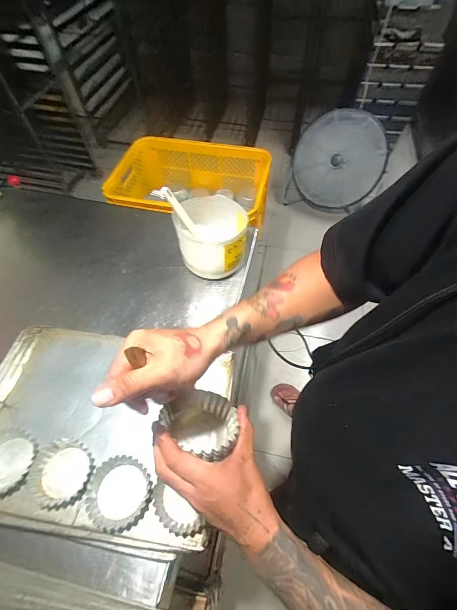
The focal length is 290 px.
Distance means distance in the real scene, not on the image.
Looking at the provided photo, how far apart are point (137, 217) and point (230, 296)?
15.75 inches

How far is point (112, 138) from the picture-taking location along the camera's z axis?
2227mm

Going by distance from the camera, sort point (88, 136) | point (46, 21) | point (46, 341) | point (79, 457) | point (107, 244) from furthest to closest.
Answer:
1. point (88, 136)
2. point (46, 21)
3. point (107, 244)
4. point (46, 341)
5. point (79, 457)

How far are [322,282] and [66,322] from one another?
610mm

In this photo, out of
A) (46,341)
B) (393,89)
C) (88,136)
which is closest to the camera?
(46,341)

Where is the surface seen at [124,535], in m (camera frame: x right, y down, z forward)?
(-0.165, 0.366, 0.466)

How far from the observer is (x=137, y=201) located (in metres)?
0.885

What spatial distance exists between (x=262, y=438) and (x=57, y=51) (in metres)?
2.510

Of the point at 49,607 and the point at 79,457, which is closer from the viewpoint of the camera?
the point at 49,607

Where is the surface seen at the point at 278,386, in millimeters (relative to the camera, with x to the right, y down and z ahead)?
(237, 384, 1375)

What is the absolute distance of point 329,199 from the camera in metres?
1.801

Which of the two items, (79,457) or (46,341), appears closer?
(79,457)

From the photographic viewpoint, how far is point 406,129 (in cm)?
216.1

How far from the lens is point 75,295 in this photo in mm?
739

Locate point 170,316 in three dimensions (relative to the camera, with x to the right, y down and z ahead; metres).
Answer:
(-0.139, 0.028, 0.706)

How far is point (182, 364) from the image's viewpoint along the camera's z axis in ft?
0.968

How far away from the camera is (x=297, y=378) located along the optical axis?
1388 millimetres

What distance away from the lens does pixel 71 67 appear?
2003mm

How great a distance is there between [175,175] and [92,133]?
1494mm

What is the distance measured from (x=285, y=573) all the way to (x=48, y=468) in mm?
436

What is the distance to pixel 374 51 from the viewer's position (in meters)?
1.688

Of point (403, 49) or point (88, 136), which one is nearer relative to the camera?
point (403, 49)

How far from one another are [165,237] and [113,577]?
2.417 feet
